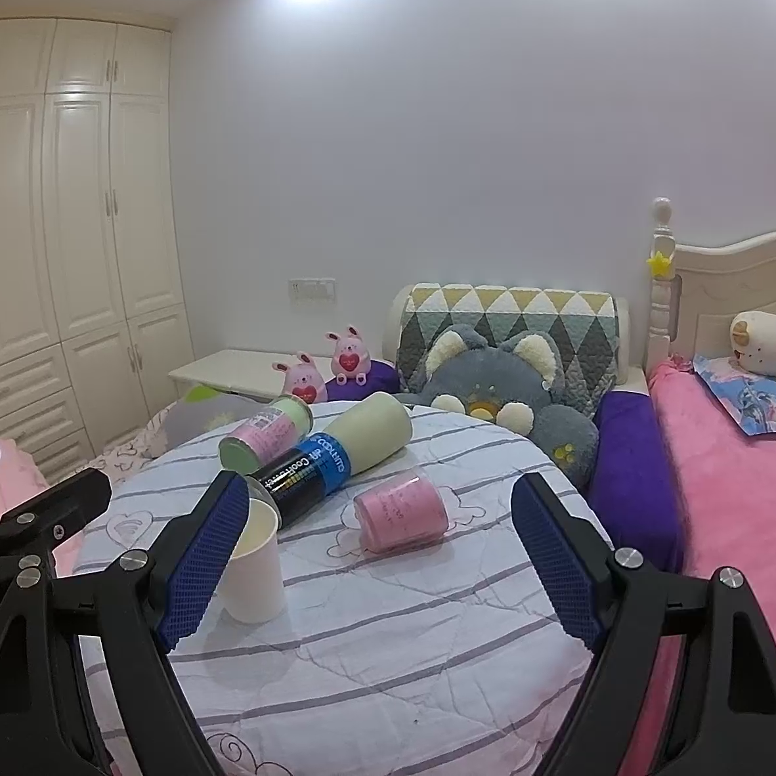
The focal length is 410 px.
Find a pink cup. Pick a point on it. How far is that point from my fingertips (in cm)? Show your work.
Where the fingertips would meet: pixel (381, 483), depth: about 12.9 cm
Pink cup: pixel (398, 513), depth: about 32.9 cm
Ahead = object depth - fingertip depth = 32.9 - 12.9 = 20.0 cm
Right of the fingertips: about 1.6 cm
Down from the fingertips: about 8.4 cm
Distance = sqrt(ahead^2 + right^2 + down^2) = sqrt(20.0^2 + 1.6^2 + 8.4^2) = 21.8 cm
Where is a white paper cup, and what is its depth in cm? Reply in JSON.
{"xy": [252, 582], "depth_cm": 24.8}
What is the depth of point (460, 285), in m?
1.27
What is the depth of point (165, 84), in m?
1.62
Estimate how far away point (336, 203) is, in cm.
143.1
